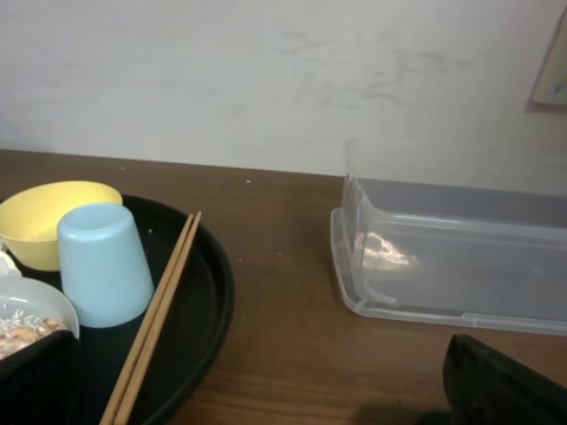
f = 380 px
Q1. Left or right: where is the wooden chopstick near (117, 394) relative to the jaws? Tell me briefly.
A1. My answer: left.

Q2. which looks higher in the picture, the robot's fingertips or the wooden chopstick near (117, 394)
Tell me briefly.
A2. The robot's fingertips are higher in the picture.

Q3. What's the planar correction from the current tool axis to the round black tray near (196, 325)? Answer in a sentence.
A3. Shift 55mm left and 152mm down.

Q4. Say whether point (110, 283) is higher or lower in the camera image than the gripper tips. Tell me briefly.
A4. Point (110, 283) is higher in the camera image.

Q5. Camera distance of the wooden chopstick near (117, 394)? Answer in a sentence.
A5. I'd say 255mm.

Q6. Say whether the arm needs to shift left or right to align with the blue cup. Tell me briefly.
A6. Left, that's it.

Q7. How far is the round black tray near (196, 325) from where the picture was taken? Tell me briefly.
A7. Looks like 325mm.

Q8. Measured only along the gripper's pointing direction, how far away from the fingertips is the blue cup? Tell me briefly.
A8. Around 179mm to go.

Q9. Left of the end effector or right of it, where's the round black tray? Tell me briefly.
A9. Left, that's it.

